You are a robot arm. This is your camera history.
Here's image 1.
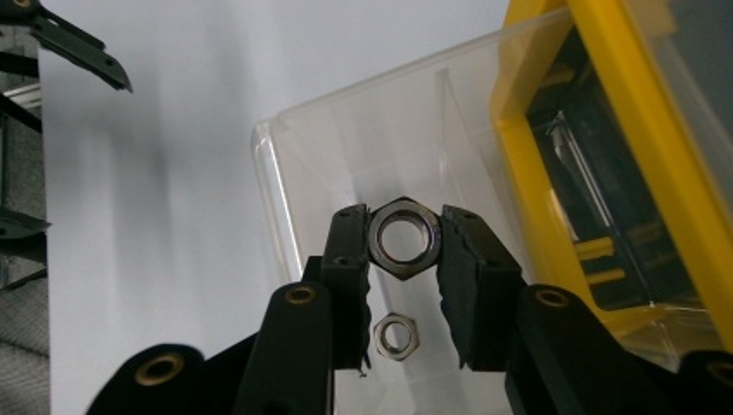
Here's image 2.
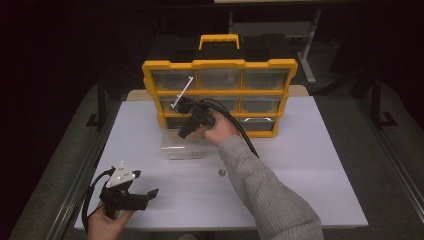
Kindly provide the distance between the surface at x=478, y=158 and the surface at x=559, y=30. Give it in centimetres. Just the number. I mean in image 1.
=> 10.1
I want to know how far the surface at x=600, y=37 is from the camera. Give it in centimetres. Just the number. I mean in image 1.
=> 11.0
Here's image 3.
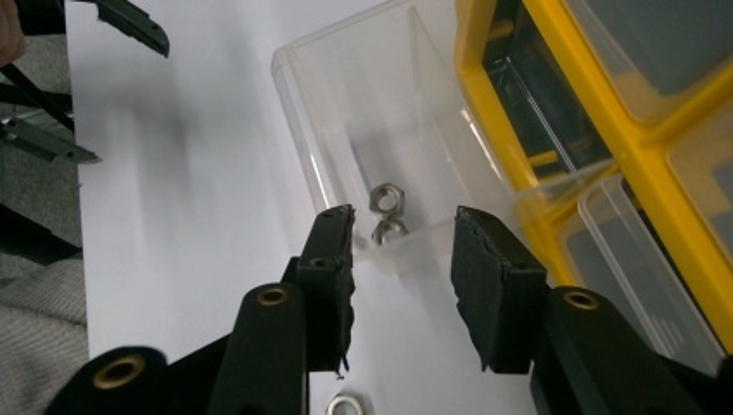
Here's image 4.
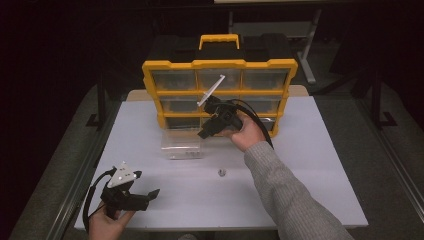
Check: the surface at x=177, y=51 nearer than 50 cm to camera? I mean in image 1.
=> yes
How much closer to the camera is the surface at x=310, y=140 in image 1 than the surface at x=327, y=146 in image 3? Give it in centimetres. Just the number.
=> 12.1
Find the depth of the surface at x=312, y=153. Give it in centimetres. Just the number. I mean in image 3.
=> 17.1
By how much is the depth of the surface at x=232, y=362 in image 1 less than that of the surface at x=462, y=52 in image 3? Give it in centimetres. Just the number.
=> 16.7
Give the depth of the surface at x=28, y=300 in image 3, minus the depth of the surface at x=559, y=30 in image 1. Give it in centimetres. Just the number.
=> 21.8
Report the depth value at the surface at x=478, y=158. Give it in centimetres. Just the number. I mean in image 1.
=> 22.5
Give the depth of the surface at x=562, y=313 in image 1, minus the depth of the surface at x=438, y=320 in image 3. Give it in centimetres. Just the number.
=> -17.0
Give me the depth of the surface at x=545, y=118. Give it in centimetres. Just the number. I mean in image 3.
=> 23.3
